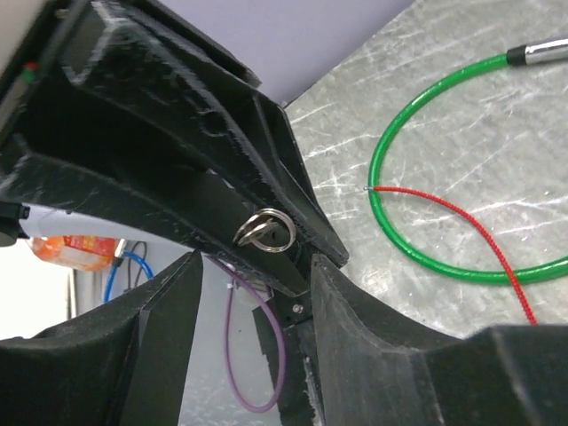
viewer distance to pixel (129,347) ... 7.2 cm
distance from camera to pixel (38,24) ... 10.4 cm
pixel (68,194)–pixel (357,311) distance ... 9.8 cm
